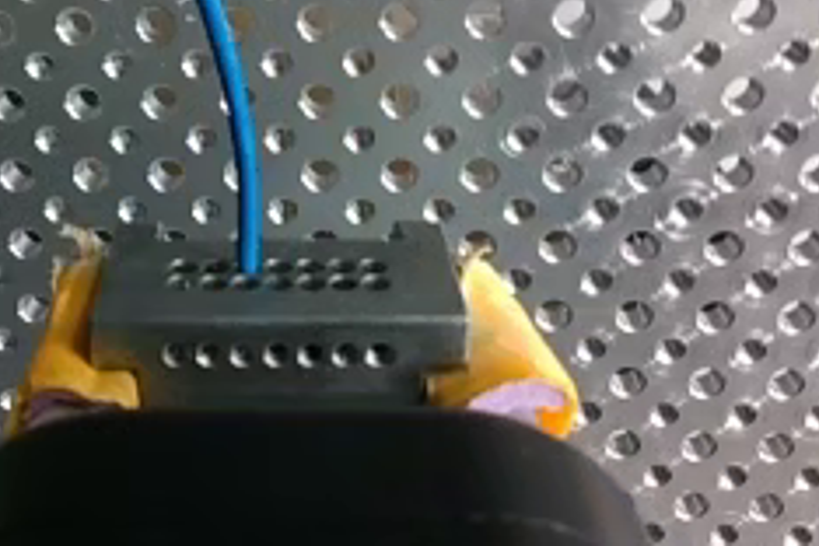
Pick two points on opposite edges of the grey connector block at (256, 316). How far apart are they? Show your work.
Actual size ≈ 4.1 cm
Edge pixels: (92, 316), (463, 316)
Apparent size = 463 - 92 = 371 px
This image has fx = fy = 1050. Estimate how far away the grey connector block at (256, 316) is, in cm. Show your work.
Distance = focal length * actual size / apparent size = 1050 * 4.1 / 371 = 11.6 cm
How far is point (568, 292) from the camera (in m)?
0.275
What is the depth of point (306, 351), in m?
0.118
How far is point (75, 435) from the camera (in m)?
0.085
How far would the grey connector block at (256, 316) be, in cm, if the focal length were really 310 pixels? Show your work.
Distance = focal length * actual size / apparent size = 310 * 4.1 / 371 = 3.4 cm
